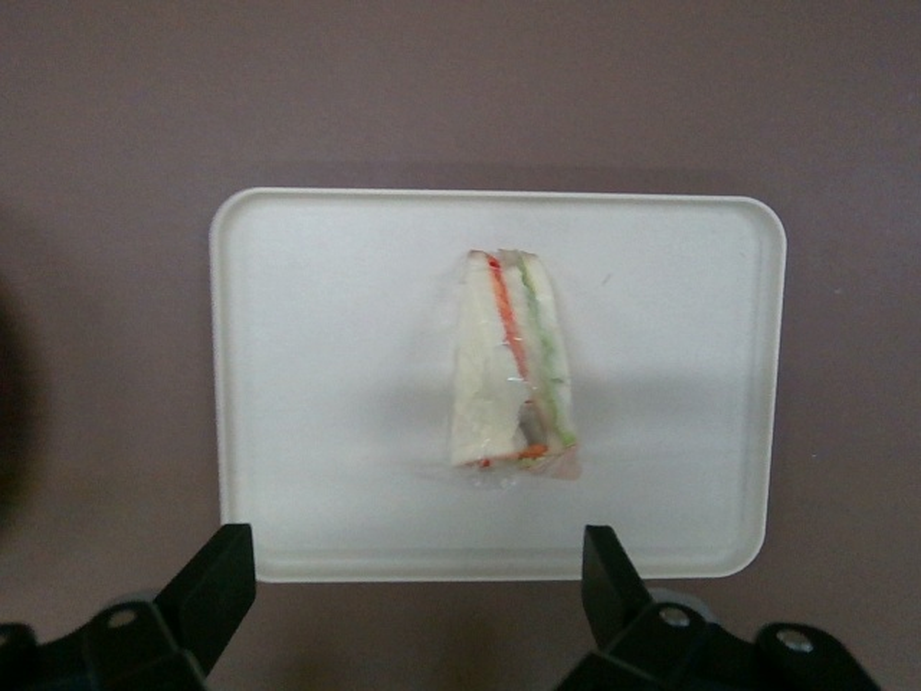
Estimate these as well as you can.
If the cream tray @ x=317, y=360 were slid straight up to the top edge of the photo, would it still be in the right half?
No.
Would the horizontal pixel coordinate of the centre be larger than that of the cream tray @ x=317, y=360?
Yes.
